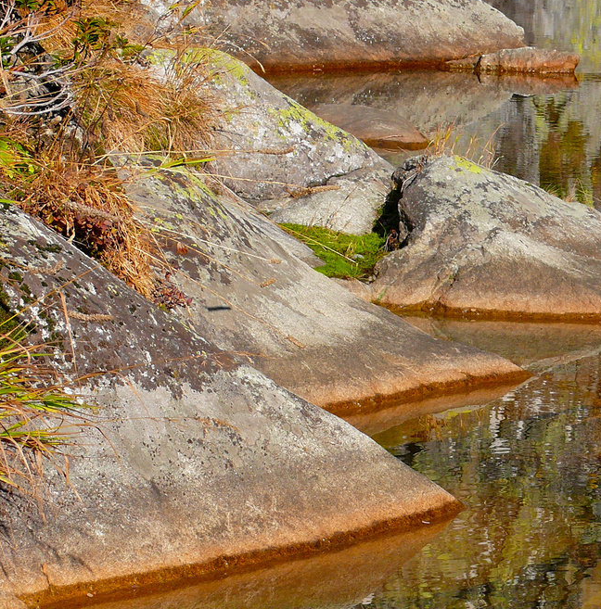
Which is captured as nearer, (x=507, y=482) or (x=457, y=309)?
(x=507, y=482)

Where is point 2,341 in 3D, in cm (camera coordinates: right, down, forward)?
(-112, 14, 486)

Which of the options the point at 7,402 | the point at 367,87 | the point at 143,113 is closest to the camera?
the point at 7,402

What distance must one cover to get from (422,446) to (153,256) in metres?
1.59

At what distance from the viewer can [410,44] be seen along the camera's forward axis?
56.9ft

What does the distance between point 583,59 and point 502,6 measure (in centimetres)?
378

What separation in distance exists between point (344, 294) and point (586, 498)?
2.05 meters

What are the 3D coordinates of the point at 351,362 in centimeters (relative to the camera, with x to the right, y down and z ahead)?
(27, 30, 657)

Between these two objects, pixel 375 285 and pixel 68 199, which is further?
pixel 375 285

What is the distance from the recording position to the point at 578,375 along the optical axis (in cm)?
719

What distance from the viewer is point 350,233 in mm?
9206

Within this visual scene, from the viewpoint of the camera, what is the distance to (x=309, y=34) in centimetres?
1669

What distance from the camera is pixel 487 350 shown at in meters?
7.48

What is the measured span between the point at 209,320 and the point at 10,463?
5.90 feet

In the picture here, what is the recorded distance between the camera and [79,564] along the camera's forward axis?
4663 millimetres

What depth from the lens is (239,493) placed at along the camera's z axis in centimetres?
501

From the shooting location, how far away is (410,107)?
1486 cm

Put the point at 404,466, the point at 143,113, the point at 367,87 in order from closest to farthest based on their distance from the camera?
the point at 404,466
the point at 143,113
the point at 367,87

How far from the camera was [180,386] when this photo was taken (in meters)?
5.19

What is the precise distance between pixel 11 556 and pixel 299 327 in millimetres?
2357

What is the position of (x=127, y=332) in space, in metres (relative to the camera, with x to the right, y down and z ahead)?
(-0.71, 0.12, 5.24)

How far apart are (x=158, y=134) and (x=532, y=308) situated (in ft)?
8.59

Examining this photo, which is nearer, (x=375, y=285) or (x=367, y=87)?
(x=375, y=285)
